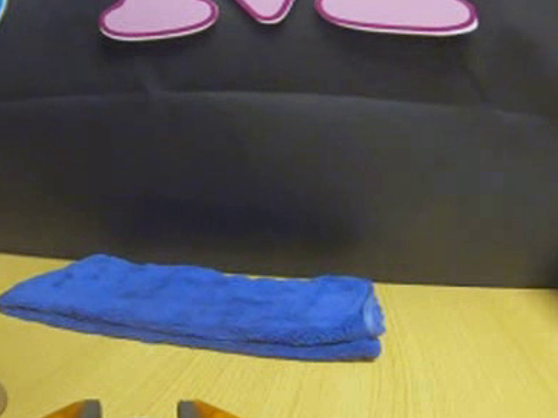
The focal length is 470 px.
How far does the spot at (231, 104) lie from the point of view of this shot?
0.462 meters

Quick one: depth of the spot at (343, 159)?
0.467 meters

From where this photo was taken, how far away is the spot at (167, 136)?
0.477 meters

Taking depth into account, what's the distance between the spot at (508, 170) and the spot at (310, 192)?
0.219 meters

How far is the spot at (257, 65) from me, looking through this camera?
0.448 meters

In the actual world, the spot at (6, 232) is how far from the spot at (231, 104)?
0.352 meters

